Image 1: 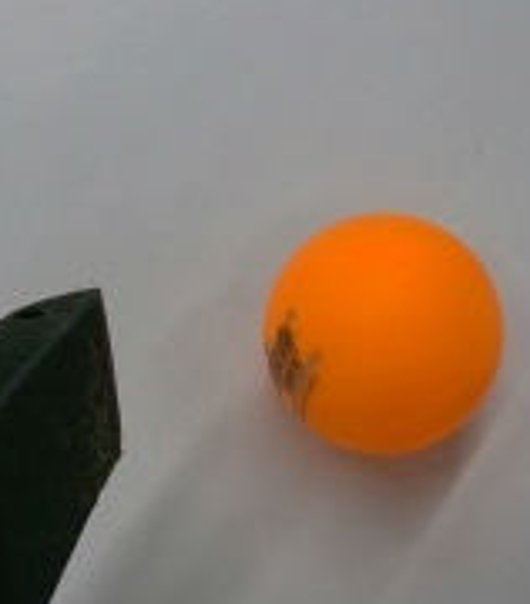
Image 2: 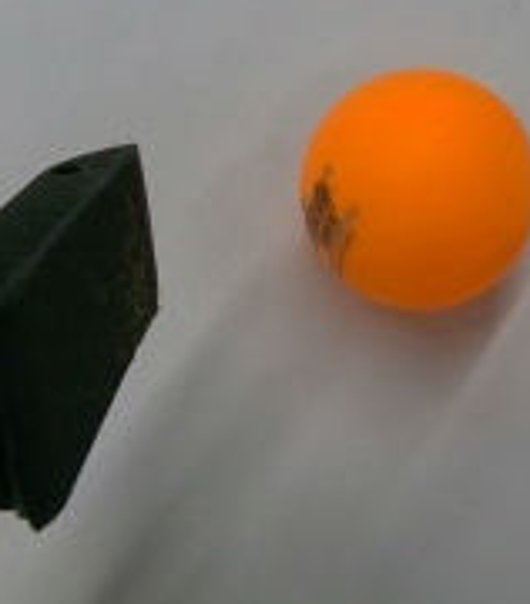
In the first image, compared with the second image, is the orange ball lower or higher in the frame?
Lower
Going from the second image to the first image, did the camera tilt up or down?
Up
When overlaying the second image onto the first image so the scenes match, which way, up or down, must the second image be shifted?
Down
